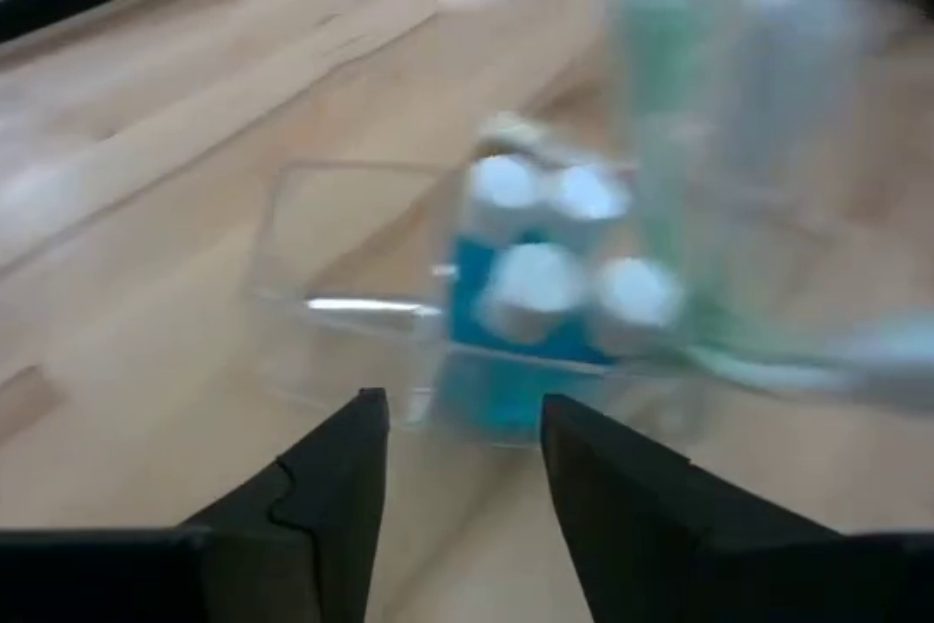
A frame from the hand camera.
the holder at [511, 395] left or right of hand:
right
the holder at [511, 395] camera depth:
7.3 inches
